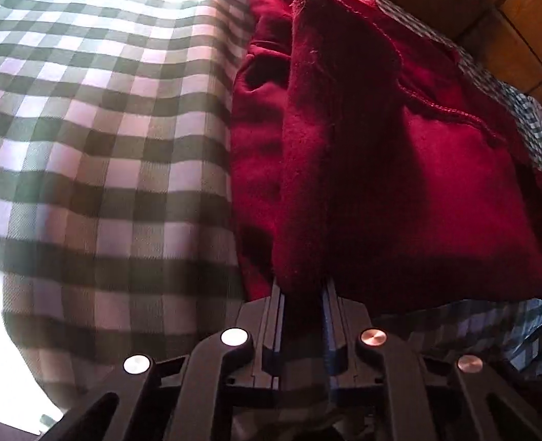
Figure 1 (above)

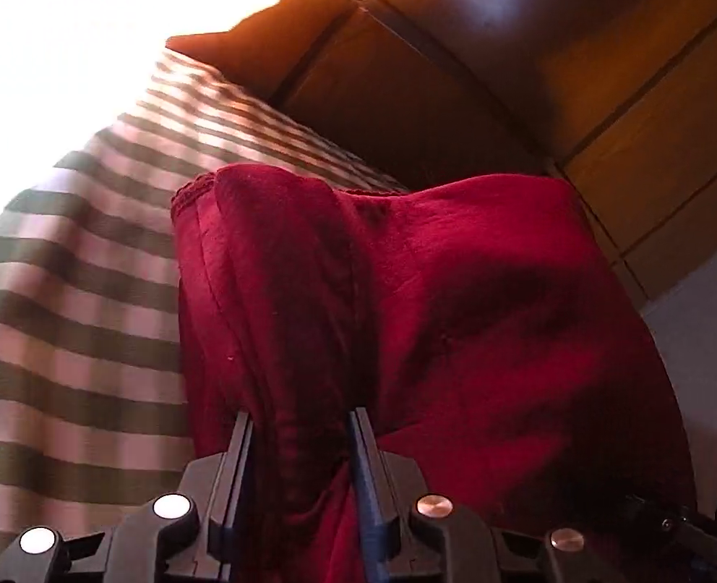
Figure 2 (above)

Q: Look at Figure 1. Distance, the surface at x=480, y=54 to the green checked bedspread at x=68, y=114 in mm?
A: ~842 mm
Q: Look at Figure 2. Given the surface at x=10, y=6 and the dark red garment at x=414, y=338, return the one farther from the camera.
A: the surface at x=10, y=6
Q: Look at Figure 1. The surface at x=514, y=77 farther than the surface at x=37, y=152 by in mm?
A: ~497 mm
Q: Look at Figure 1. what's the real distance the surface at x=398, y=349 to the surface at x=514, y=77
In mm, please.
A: ~933 mm
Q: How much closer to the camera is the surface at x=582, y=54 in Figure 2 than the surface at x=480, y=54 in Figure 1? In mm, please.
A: 124 mm
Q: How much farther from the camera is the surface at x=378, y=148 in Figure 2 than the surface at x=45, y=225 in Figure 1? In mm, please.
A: 426 mm
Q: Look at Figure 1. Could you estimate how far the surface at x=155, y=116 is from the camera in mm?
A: ~154 mm
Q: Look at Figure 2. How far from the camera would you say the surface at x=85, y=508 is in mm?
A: ~114 mm
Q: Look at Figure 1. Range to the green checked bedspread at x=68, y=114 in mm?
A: ~129 mm
